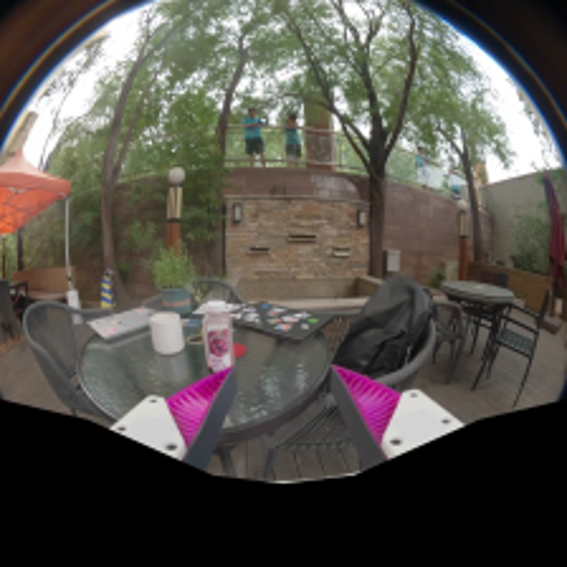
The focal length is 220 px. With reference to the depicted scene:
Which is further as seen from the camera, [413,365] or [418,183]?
[418,183]

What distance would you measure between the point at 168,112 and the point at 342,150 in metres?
3.251

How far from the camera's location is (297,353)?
1.832ft

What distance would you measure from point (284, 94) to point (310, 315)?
4.177 m

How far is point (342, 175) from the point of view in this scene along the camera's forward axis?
3594 mm

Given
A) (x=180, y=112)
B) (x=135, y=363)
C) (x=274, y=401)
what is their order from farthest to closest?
(x=180, y=112) → (x=135, y=363) → (x=274, y=401)

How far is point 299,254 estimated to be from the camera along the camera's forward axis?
3646 millimetres

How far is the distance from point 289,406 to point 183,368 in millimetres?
269

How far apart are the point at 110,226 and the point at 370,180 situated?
4654 millimetres

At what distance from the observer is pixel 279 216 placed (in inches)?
136.88

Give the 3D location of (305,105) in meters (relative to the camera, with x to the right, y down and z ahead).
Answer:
(0.383, -3.379, 3.173)

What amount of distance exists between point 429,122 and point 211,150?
4586 mm

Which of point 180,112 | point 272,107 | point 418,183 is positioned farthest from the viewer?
point 418,183

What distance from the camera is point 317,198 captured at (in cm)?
353.6

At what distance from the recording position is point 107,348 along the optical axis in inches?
18.24

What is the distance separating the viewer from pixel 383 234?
3820 millimetres

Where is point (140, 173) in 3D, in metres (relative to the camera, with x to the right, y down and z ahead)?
(-2.247, -1.694, 2.561)

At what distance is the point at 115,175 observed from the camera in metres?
2.482

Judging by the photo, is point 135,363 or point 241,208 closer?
point 135,363

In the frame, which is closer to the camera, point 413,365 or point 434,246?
point 413,365

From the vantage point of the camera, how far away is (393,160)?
361.0 cm

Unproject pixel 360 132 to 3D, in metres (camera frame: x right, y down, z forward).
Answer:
(1.378, -2.717, 3.160)

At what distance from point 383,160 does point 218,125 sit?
9.571 feet
